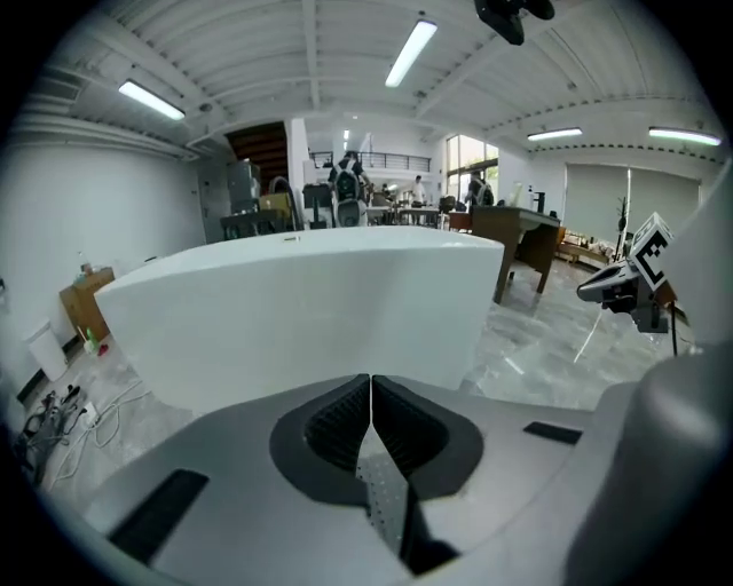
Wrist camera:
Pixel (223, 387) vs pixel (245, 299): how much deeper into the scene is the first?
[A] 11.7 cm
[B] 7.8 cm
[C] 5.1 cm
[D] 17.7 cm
B
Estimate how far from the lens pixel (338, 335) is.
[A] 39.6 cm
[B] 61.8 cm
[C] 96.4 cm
A
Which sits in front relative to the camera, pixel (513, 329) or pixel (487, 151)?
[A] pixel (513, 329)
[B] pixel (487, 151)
A
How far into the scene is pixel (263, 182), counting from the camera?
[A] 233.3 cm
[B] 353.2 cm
B
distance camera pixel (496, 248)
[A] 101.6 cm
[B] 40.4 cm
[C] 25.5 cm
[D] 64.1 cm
B
